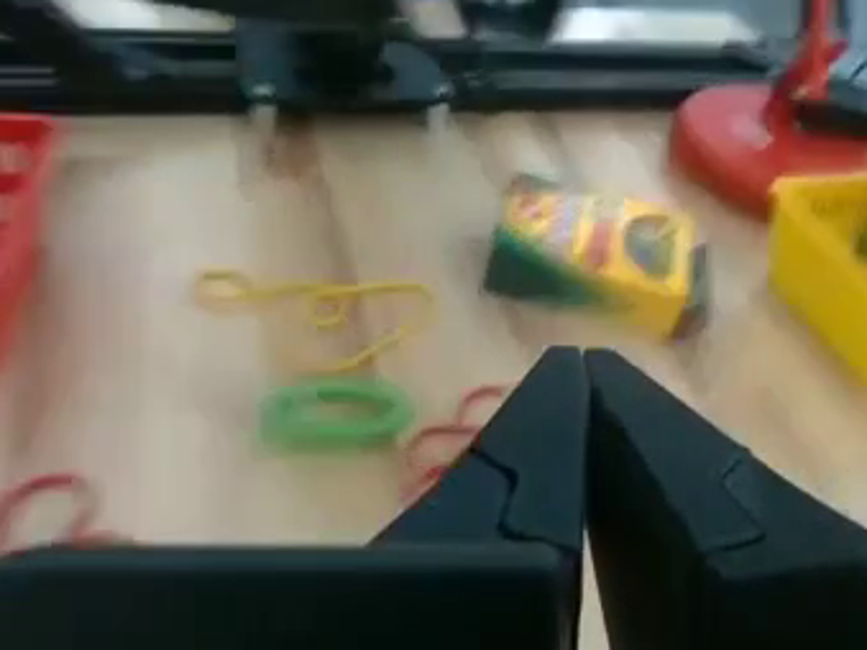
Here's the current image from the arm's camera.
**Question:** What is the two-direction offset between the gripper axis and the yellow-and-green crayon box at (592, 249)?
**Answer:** Right by 2.6 cm; down by 9.2 cm.

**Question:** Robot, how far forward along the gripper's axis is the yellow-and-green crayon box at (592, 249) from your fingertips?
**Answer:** 28.4 cm.

